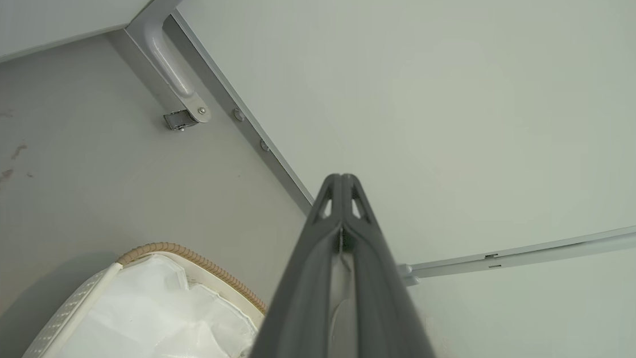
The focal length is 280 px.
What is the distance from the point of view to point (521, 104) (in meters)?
0.515

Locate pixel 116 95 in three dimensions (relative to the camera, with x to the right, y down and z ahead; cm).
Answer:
(-36.6, -15.3, 51.2)

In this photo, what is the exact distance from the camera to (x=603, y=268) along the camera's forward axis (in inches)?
28.27

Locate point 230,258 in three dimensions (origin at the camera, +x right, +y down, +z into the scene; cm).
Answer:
(-18.9, 17.3, 62.5)

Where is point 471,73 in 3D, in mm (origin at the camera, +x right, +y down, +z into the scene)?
(297, -204, 506)

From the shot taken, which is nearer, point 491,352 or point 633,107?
point 633,107

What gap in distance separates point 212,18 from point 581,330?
1.481 meters

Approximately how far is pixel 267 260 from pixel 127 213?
1.112 feet

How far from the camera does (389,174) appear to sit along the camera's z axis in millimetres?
702

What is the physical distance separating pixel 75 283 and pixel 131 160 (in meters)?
0.210

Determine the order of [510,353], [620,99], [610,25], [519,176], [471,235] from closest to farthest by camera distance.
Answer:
[610,25]
[620,99]
[519,176]
[471,235]
[510,353]

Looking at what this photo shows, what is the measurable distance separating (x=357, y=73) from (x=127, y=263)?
495mm

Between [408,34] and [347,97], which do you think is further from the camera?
[347,97]

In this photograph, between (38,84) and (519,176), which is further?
(519,176)

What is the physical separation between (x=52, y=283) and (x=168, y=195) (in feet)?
0.697

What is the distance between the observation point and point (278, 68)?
600mm

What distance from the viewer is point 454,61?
0.500 m

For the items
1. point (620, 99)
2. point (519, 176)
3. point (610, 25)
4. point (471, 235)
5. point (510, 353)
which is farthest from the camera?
point (510, 353)

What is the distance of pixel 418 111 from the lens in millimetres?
580

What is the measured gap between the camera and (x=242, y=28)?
56.4 centimetres

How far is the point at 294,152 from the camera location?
735 mm

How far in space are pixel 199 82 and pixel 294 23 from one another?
0.296 m

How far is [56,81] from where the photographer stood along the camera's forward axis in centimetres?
43.7
